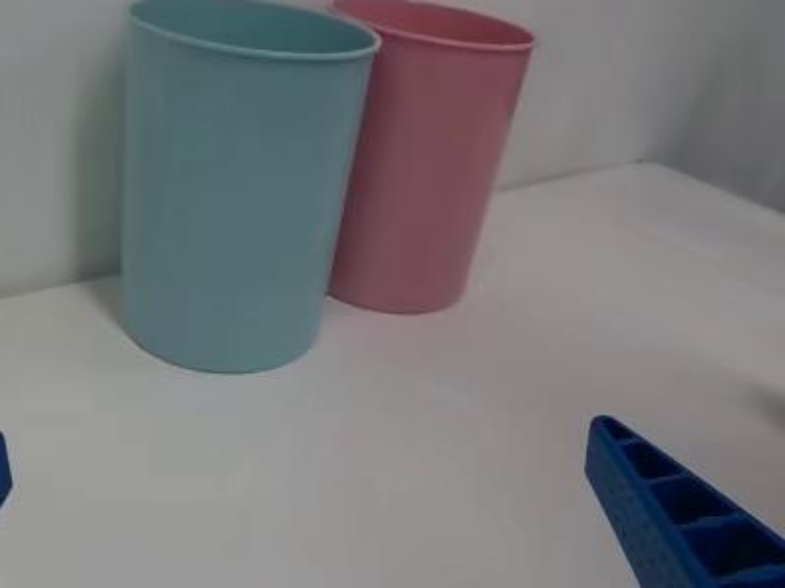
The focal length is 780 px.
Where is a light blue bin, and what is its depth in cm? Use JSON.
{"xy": [237, 157], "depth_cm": 45.7}
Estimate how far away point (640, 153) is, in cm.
105.9
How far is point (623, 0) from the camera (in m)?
0.885
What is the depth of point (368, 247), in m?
0.604
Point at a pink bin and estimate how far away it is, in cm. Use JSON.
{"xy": [438, 110], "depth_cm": 55.4}
